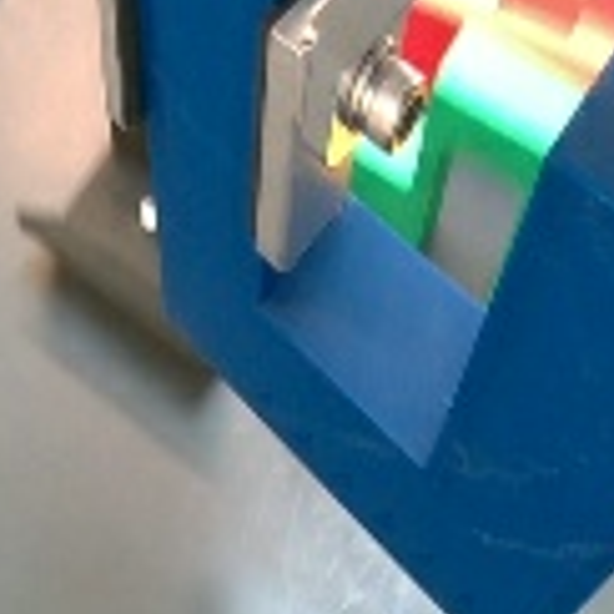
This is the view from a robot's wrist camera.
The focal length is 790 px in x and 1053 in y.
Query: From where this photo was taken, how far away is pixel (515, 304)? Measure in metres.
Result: I'd say 0.117 metres.
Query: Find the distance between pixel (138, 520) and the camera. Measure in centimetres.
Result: About 37.1 centimetres from the camera.
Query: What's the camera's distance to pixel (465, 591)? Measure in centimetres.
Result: Somewhere near 17.0 centimetres.
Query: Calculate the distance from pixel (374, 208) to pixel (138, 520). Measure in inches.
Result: Approximately 7.0 inches.
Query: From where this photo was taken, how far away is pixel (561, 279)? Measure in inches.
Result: Around 4.3 inches.
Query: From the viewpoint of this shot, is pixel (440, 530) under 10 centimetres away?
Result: No.
